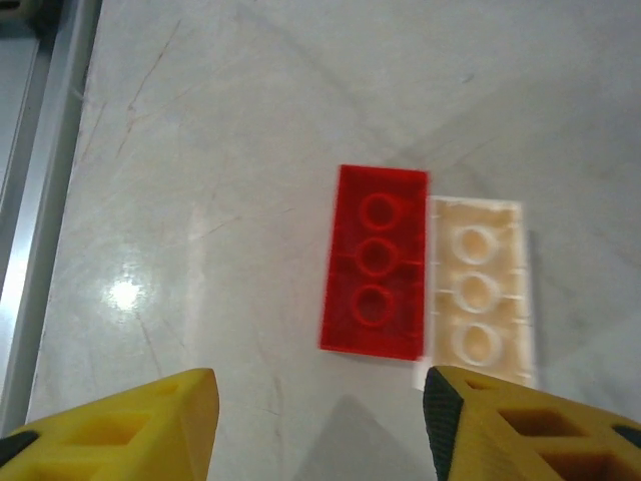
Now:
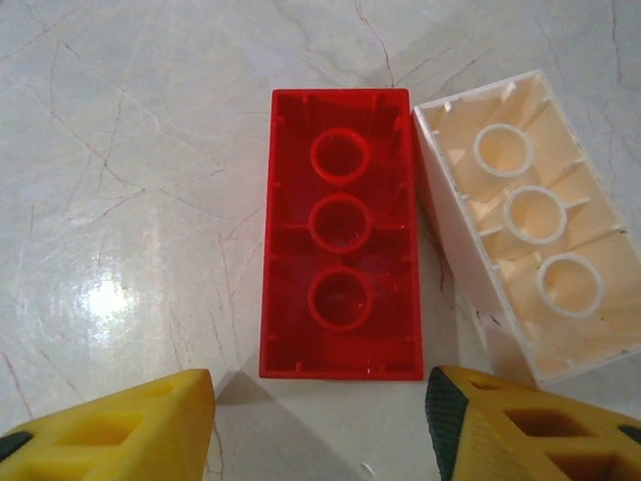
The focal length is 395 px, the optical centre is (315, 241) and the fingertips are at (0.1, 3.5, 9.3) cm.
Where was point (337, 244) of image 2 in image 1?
[373, 270]
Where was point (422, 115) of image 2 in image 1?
[431, 203]
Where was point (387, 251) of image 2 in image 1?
[405, 277]
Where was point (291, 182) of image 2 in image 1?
[346, 226]
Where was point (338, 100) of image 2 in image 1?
[382, 175]
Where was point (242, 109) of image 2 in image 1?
[312, 166]
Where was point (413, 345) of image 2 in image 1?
[417, 340]
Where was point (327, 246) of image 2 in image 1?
[366, 270]
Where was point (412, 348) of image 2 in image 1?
[416, 341]
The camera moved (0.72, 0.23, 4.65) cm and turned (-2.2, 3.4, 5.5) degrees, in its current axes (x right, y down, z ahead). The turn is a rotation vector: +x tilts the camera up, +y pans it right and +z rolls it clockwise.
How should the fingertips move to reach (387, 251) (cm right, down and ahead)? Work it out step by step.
In image 1: (405, 277)
Lens distortion: small
Without the rotation = (405, 277) rotated by (2.2, -3.4, -5.5) degrees = (383, 254)
Disparity in x = 383 - 387 = -4 px, too small to triangulate
Depth ≈ 8.8 cm
Right of the camera = (x - centre x) × depth / focal length = (387 - 315) × 8.8 / 395 = 1.6 cm
Down from the camera = (y - centre y) × depth / focal length = (251 - 241) × 8.8 / 395 = 0.2 cm
From the fingertips = (right, down, depth) - fingertips = (1.6, 0.2, 8.8) - (0.1, 3.5, 9.3) = (1.5, -3.3, -0.5) cm
Between the fingers? no
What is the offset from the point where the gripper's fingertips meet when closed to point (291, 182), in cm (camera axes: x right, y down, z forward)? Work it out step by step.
In image 1: (346, 226)
Lens distortion: small
Without the rotation = (346, 226) rotated by (2.2, -3.4, -5.5) degrees = (320, 209)
Disparity in x = 320 - 291 = 29 px
Pixels from centre = 320 - 315 = 5 px
Depth = (focal length × move right - pixels from centre × move ahead) / disparity = (395 × 0.72 - 5 × 4.65) / 29 = (284.4 - 23.25) / 29 = 261.15 / 29 = 9.0 cm
Right of the camera = (x - centre x) × depth / focal length = (291 - 315) × 9.0 / 395 = -0.5 cm
Down from the camera = (y - centre y) × depth / focal length = (182 - 241) × 9.0 / 395 = -1.3 cm
From the fingertips = (right, down, depth) - fingertips = (-0.5, -1.3, 9.0) - (0.1, 3.5, 9.3) = (-0.6, -4.8, -0.3) cm
Between the fingers? no
